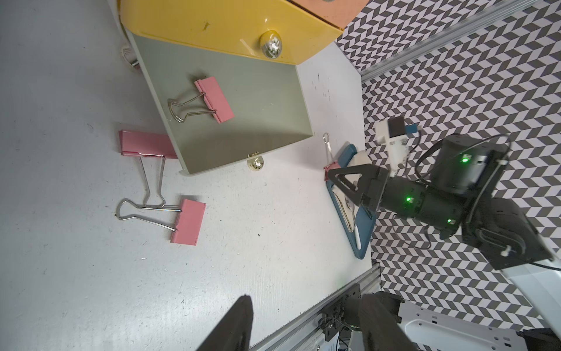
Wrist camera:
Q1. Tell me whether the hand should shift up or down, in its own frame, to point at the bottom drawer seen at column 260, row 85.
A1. Up

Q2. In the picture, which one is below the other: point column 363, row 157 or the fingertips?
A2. The fingertips

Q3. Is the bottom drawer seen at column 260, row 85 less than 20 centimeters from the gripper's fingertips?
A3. No

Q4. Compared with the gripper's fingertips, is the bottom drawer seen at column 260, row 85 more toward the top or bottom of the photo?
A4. Top

